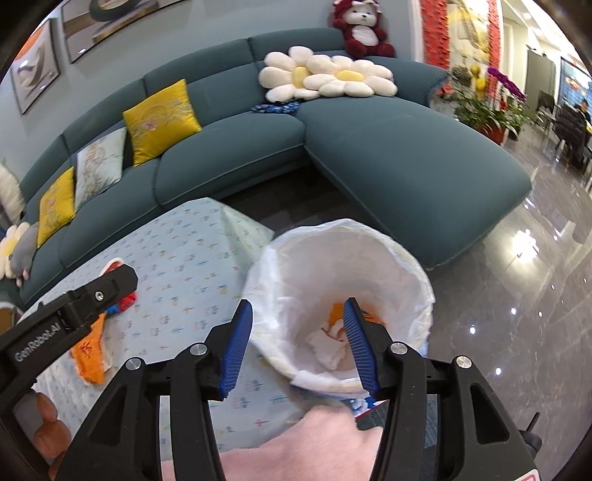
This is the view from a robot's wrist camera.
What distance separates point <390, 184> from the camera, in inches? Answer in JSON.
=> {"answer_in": 21.6}
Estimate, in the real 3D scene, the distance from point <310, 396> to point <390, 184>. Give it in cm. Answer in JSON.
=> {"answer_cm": 51.4}
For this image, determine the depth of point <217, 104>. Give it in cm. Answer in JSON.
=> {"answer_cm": 109.1}
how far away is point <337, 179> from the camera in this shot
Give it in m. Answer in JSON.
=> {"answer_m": 0.733}
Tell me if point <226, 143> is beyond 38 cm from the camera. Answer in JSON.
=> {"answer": true}
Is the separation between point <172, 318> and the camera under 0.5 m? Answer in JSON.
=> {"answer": true}
